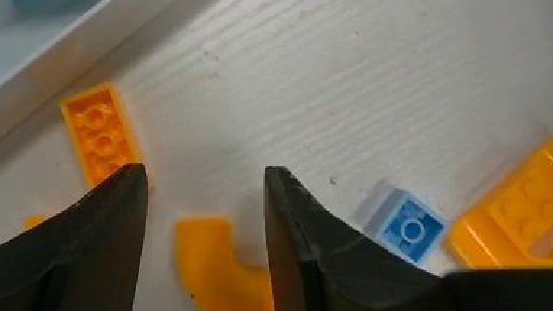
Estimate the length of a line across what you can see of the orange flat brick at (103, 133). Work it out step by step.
True span ≈ 1.7 cm
Edge pixels: (75, 144), (129, 125)
Apparent span = √((129 - 75)² + (144 - 125)²) = 57 px
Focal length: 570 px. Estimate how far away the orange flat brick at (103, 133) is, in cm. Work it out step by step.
Depth = focal length · true span / apparent span = 570 · 1.7 / 57 = 17.0 cm
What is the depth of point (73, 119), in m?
0.16
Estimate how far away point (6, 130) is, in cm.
16.3
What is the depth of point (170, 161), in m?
0.17
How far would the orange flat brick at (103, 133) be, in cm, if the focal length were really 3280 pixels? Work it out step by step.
Depth = focal length · true span / apparent span = 3280 · 1.7 / 57 = 97.8 cm
